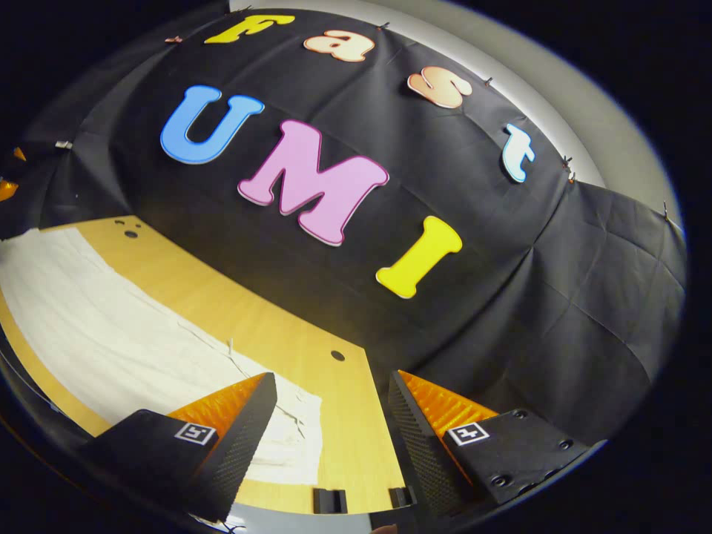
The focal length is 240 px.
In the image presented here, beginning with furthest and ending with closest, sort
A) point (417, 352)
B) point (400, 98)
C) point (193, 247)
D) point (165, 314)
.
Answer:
point (417, 352) → point (193, 247) → point (400, 98) → point (165, 314)

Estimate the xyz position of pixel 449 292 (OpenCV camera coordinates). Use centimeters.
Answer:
(35.6, 10.7, 85.5)

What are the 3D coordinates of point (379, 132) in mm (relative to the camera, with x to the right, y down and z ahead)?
(84, -471, 628)

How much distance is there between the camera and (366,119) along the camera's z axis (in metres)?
0.61

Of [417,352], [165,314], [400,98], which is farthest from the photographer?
[417,352]

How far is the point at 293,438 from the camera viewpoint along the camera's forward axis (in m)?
0.32

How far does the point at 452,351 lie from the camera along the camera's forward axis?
3.015ft

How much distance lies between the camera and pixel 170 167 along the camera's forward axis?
0.61m

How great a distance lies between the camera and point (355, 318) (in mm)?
891

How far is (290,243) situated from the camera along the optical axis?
0.76 meters

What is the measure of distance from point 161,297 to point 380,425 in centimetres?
71.6

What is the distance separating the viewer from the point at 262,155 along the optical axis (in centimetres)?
63.6

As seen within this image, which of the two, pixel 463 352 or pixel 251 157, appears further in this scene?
pixel 463 352

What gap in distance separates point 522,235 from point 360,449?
3.186 feet

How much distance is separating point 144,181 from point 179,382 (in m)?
0.89

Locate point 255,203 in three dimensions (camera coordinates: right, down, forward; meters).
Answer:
(-0.322, -0.238, 0.702)

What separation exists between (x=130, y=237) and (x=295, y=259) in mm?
669

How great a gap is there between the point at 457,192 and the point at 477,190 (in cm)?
8.1

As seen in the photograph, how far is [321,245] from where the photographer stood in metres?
0.77

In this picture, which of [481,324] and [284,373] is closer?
[284,373]

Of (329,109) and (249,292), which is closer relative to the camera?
(329,109)

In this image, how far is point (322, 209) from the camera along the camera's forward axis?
71.5 cm

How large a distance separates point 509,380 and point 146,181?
169.9 cm
